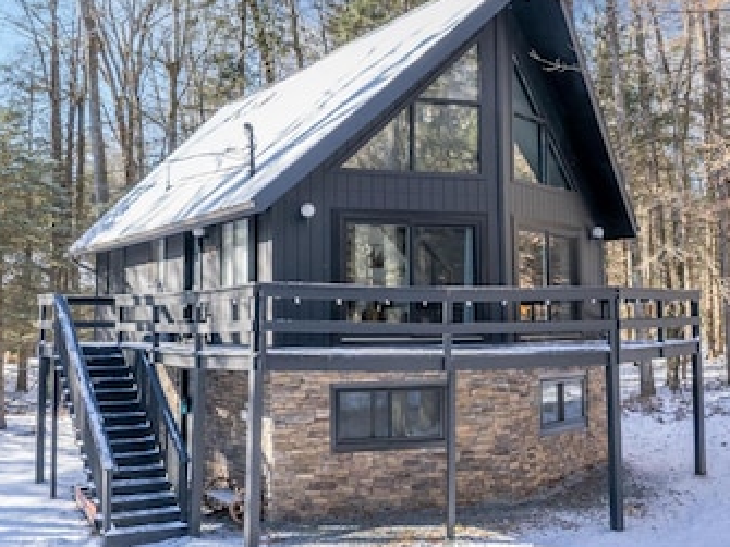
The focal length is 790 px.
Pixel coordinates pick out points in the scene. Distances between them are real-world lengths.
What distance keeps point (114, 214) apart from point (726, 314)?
1498 cm

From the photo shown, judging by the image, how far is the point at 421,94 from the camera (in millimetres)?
11579

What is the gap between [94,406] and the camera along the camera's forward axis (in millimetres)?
11145

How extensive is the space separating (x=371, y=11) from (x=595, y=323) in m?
16.5

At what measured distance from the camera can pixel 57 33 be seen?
87.8ft

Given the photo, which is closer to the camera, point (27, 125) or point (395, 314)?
point (395, 314)

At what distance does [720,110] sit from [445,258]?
1066 centimetres

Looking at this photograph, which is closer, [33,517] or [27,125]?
[33,517]

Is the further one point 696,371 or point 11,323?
point 11,323

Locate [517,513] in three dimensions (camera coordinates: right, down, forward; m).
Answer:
(2.04, 3.19, 10.61)

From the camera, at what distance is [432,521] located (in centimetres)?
1030

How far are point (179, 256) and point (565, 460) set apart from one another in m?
7.19

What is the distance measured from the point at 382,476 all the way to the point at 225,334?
2.83m

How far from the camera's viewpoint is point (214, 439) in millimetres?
12448

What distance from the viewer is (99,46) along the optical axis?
78.9 feet

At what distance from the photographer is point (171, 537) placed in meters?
10.2

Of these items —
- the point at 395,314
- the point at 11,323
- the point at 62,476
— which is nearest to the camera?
the point at 395,314

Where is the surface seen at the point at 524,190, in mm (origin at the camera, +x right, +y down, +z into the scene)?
(2496, -1302, 12214)

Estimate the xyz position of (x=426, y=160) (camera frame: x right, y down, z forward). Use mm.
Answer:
(904, -1674, 11513)

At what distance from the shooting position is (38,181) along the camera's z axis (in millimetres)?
20729

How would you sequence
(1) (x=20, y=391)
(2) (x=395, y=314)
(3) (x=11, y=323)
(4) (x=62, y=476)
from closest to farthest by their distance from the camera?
(2) (x=395, y=314), (4) (x=62, y=476), (3) (x=11, y=323), (1) (x=20, y=391)

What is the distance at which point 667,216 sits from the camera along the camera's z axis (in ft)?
73.7

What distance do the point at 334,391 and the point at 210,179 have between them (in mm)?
4611
